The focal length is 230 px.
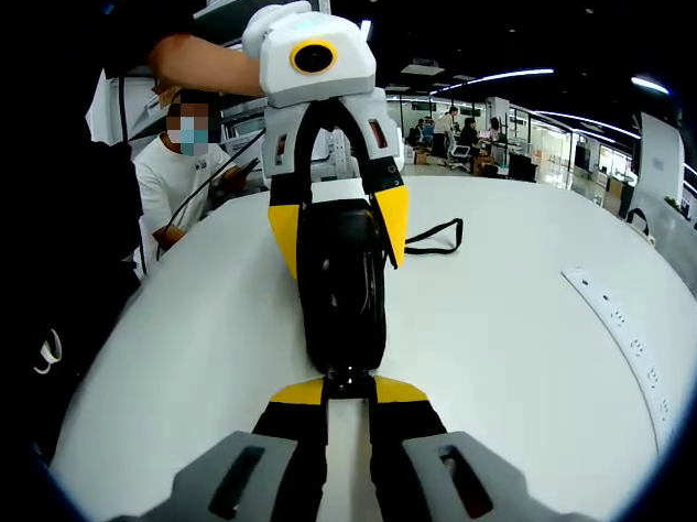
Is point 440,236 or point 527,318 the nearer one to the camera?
point 527,318

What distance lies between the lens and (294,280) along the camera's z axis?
0.217 meters

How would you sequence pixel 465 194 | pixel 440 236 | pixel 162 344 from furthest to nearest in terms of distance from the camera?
1. pixel 465 194
2. pixel 440 236
3. pixel 162 344

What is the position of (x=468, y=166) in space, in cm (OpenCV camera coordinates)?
(228.5, -182.0, 377.9)

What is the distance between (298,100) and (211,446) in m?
0.230

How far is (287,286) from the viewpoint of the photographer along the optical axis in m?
0.209

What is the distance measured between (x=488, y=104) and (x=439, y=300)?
6.539 m

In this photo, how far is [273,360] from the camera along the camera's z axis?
0.460 feet

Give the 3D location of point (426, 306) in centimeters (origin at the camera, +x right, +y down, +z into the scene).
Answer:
(6.1, 3.5, 17.1)

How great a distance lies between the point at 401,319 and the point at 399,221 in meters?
0.072

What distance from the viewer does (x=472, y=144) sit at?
11.953 feet

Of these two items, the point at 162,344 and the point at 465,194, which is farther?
the point at 465,194

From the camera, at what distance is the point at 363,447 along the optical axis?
89 millimetres

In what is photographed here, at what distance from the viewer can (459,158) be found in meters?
3.822

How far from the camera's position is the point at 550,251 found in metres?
0.217

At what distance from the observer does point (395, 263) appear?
0.139 metres

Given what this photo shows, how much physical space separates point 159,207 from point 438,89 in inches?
253.25

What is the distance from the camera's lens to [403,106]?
15.656ft

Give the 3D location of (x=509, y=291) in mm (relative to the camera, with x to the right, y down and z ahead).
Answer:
(144, 26, 172)

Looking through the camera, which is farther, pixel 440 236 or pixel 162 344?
pixel 440 236

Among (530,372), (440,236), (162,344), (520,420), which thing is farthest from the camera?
(440,236)

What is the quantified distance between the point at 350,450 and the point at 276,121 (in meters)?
0.211

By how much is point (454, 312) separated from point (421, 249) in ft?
0.289
